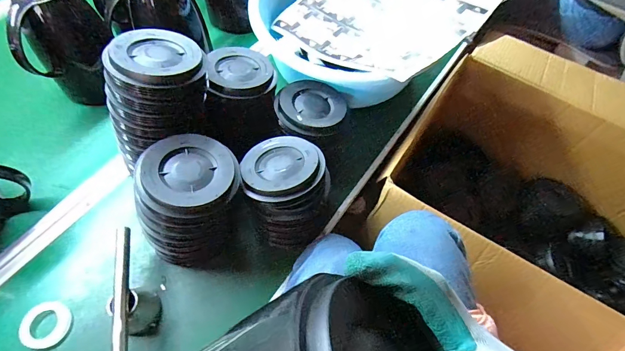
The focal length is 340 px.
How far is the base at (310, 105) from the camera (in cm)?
56.2
